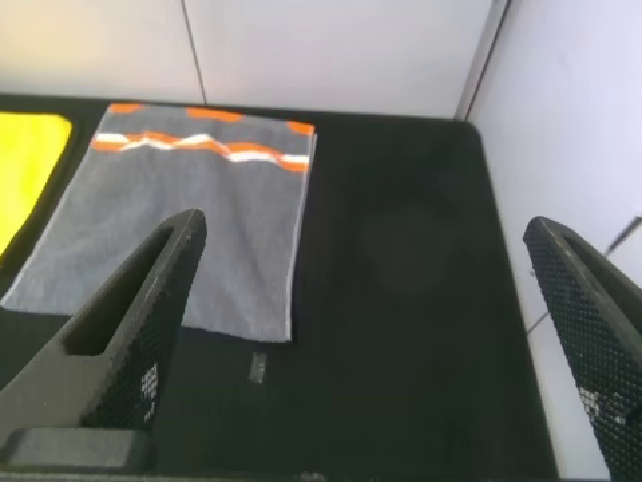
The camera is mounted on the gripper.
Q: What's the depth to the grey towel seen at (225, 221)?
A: 21.6 in
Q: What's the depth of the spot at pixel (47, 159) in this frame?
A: 24.0 in
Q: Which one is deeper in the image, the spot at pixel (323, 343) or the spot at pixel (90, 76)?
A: the spot at pixel (90, 76)
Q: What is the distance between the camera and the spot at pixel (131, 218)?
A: 21.6 in
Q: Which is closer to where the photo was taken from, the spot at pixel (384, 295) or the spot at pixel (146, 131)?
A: the spot at pixel (384, 295)
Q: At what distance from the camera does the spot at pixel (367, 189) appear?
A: 23.8 in
